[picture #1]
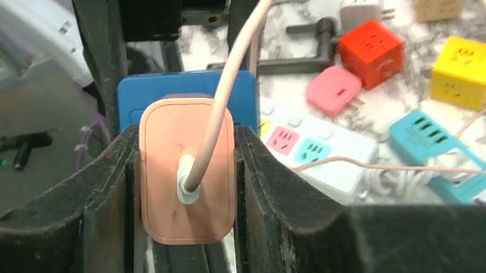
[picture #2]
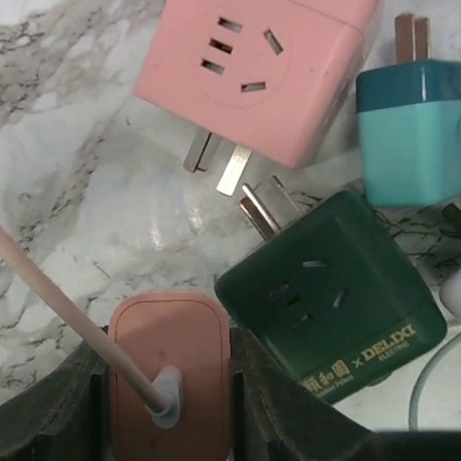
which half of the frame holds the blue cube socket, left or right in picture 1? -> left
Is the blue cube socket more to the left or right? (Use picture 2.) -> right
